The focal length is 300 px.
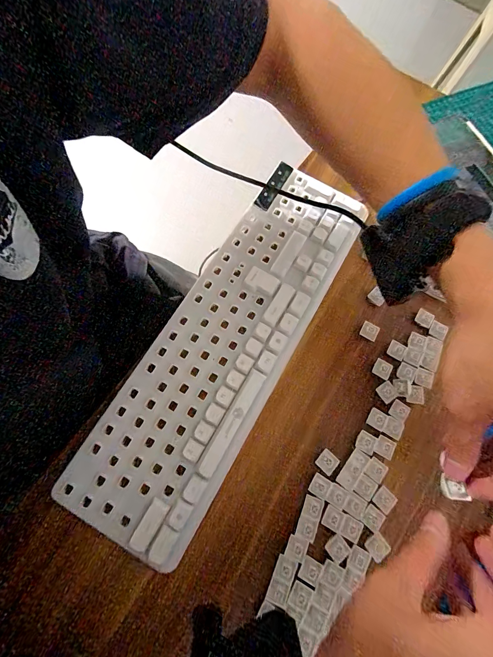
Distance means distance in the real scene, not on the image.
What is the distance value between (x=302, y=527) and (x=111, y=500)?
6.65 inches

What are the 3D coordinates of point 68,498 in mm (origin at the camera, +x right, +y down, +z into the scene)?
(-154, 146, 269)

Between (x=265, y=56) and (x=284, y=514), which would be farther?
(x=284, y=514)

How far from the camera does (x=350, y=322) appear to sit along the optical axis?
1.070 feet

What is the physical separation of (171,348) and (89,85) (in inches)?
9.03

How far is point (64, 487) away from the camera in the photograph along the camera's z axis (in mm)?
271

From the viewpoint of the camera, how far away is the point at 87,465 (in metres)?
0.274

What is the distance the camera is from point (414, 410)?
30.1 cm

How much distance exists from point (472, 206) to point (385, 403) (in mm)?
191

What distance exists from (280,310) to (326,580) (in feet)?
0.785

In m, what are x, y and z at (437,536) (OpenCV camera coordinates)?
(0.120, 0.130, 0.195)

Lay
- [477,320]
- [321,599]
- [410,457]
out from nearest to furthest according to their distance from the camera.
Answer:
[477,320] < [321,599] < [410,457]

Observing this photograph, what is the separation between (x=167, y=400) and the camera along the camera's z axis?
0.958 ft

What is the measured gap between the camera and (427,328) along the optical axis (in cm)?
32.3

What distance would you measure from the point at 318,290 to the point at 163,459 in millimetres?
225

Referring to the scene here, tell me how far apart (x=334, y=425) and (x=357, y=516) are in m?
0.078

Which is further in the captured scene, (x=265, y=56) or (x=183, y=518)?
(x=183, y=518)

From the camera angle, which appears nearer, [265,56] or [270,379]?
[265,56]

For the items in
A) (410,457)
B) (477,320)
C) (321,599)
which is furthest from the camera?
(410,457)

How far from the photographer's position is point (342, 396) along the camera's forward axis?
30.5 cm

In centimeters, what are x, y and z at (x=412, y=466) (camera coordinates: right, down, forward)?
(15.7, 12.9, 29.0)

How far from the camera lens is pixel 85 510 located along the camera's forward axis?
26.7cm

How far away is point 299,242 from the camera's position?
1.097ft
